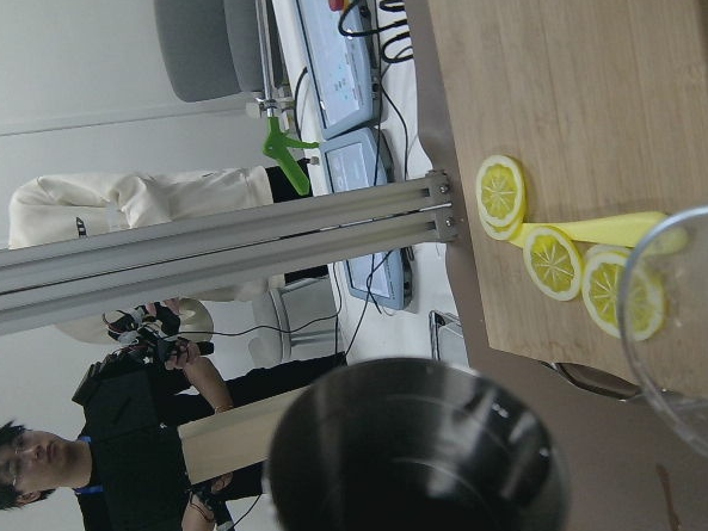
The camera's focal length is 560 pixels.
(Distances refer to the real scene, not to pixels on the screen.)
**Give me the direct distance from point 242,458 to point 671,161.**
~1002 millimetres.

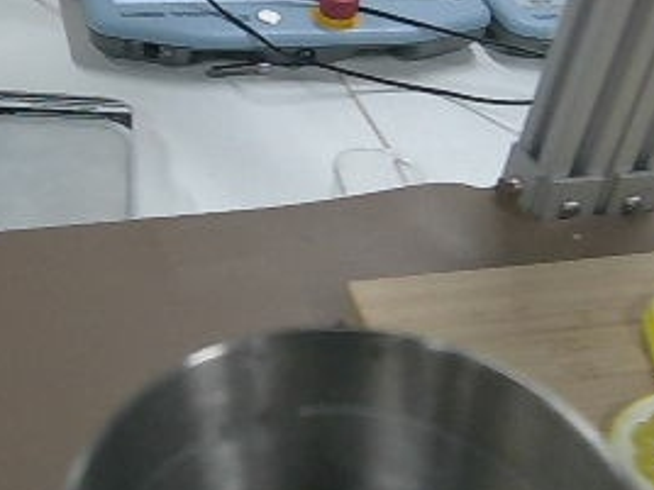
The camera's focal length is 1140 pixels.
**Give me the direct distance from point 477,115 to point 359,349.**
~545 millimetres.

